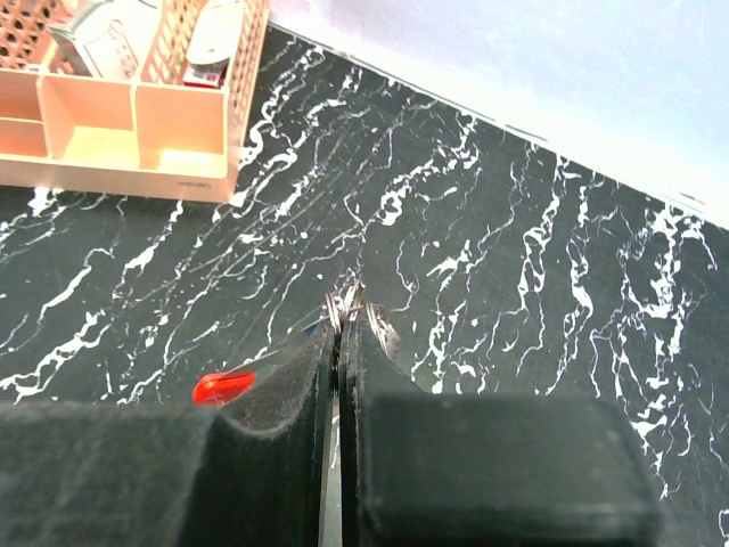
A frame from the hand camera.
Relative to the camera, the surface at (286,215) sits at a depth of 46.0 cm.
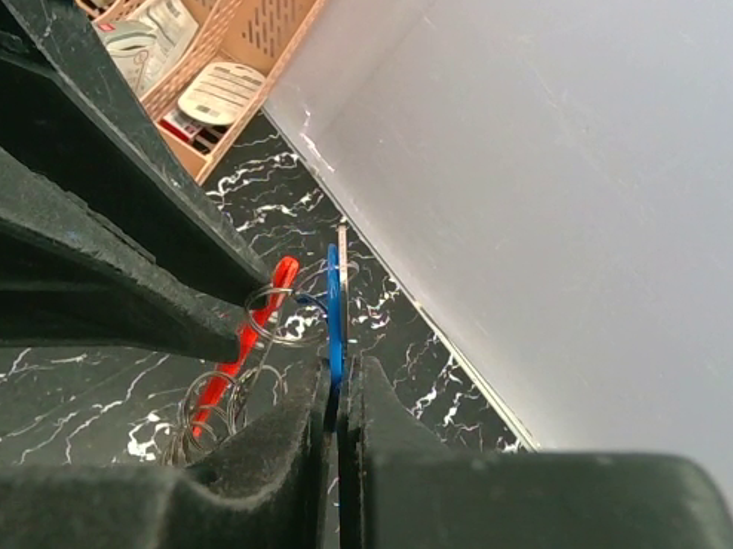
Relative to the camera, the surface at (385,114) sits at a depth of 72.0 cm.
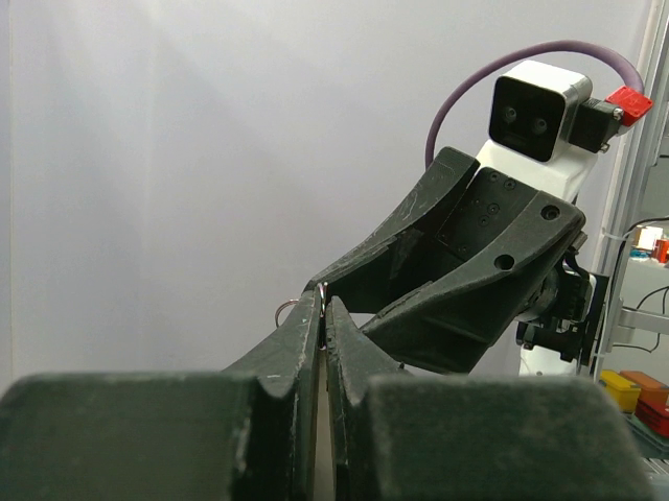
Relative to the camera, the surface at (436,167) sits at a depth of 22.2 cm.
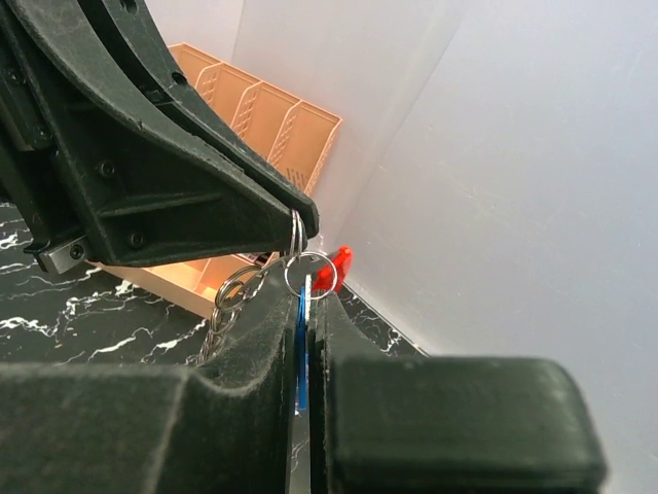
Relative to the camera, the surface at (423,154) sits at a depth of 68.9 cm.
